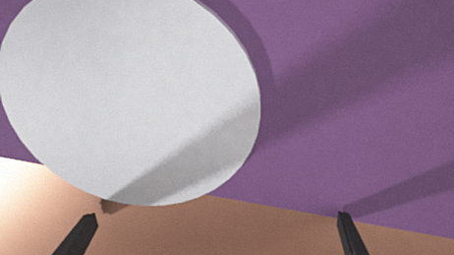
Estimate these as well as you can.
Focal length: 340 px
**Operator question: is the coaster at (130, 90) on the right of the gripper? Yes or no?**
No

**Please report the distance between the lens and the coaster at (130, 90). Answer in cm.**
11.7 cm

